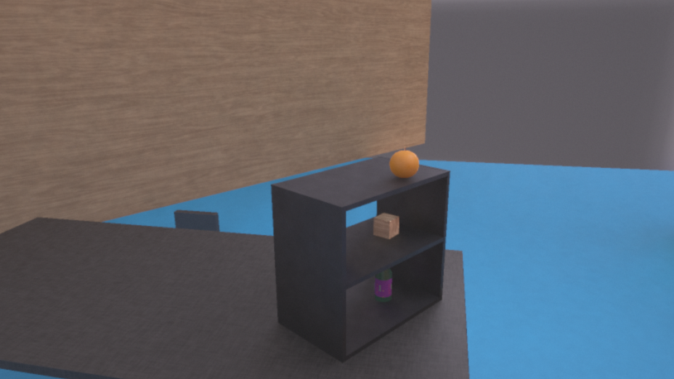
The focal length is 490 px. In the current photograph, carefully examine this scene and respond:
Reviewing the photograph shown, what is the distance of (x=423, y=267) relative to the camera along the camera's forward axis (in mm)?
1455

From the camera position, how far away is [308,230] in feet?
3.782

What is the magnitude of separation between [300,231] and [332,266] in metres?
0.122

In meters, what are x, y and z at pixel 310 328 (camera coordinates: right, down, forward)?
(-0.065, 0.348, 1.231)

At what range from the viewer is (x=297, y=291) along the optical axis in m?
1.238

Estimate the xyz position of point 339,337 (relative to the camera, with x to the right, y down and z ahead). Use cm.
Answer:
(0.7, 34.7, 115.5)

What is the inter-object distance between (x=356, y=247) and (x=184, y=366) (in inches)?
20.28

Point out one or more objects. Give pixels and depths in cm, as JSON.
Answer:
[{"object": "cube", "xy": [386, 226], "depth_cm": 136.3}, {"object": "bottle", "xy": [383, 286], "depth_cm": 139.8}]

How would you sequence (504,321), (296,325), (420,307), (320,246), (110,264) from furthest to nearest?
(504,321) > (110,264) > (420,307) > (296,325) > (320,246)

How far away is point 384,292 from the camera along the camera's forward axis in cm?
140.4

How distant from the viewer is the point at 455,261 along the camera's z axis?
1.695 meters

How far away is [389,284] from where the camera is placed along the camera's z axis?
1403 mm

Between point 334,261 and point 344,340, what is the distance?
199 mm

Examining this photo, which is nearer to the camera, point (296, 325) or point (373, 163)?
point (296, 325)

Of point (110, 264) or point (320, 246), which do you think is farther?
point (110, 264)

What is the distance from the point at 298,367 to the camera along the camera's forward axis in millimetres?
1153

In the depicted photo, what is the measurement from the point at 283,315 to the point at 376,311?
25.7cm

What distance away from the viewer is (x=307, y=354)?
120.1cm
